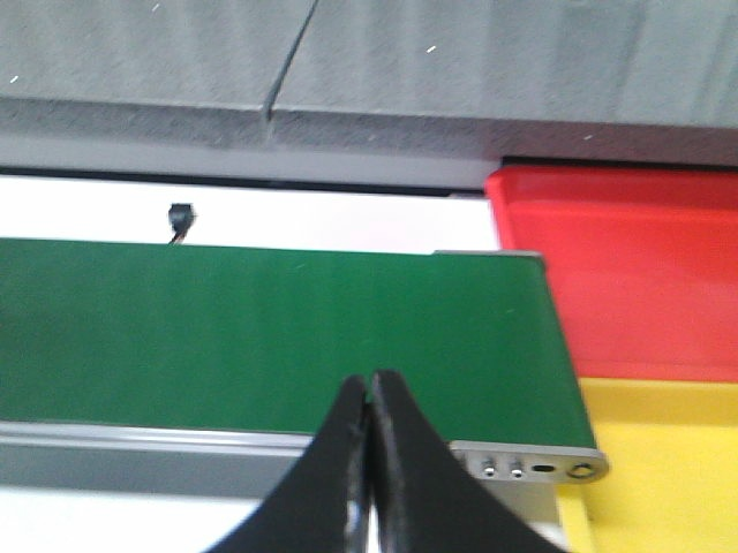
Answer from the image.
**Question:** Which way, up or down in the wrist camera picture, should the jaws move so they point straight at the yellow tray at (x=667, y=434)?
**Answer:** down

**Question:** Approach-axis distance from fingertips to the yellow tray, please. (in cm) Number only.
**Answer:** 19.5

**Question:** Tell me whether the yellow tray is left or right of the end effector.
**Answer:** right

